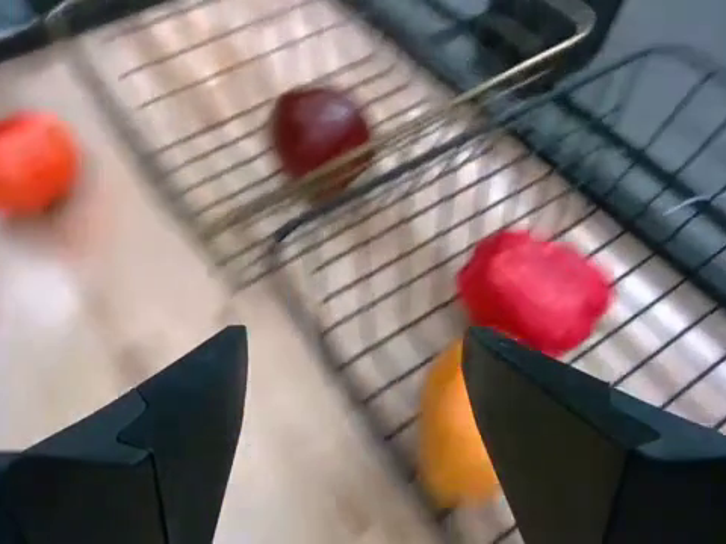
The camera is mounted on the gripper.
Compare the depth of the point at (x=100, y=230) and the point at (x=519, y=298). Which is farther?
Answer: Of the pair the point at (x=100, y=230) and the point at (x=519, y=298), the one farther out is the point at (x=100, y=230).
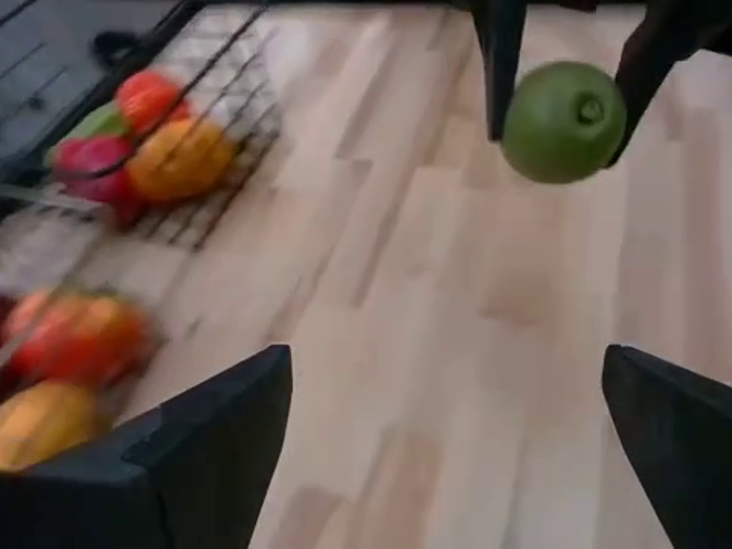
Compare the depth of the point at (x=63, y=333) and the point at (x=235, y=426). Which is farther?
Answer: Of the pair the point at (x=63, y=333) and the point at (x=235, y=426), the one farther out is the point at (x=63, y=333).
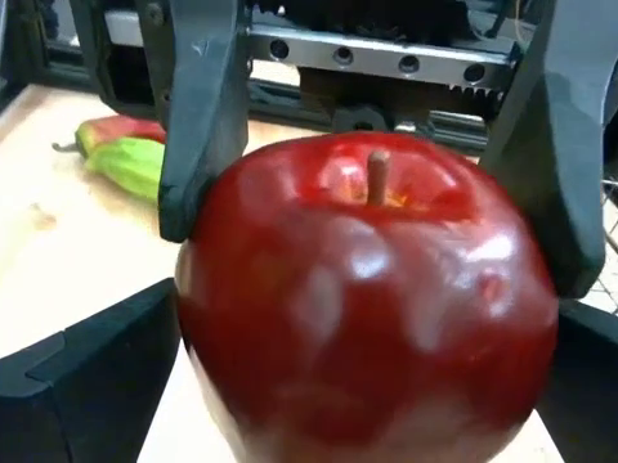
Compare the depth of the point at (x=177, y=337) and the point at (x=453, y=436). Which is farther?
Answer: Of the pair the point at (x=177, y=337) and the point at (x=453, y=436), the one farther out is the point at (x=177, y=337).
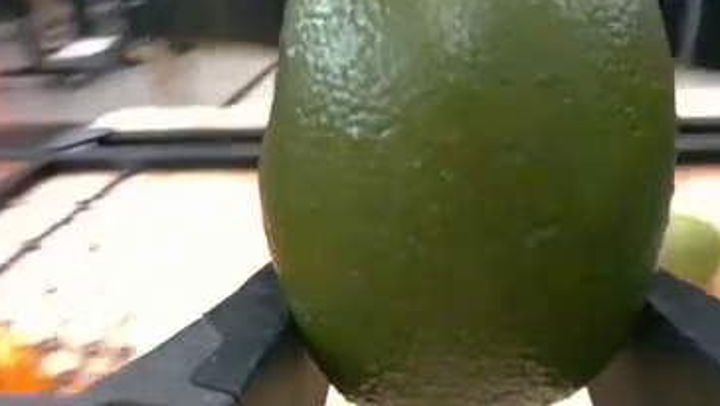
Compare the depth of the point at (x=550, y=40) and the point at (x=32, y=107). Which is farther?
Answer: Of the pair the point at (x=550, y=40) and the point at (x=32, y=107), the one farther out is the point at (x=32, y=107).
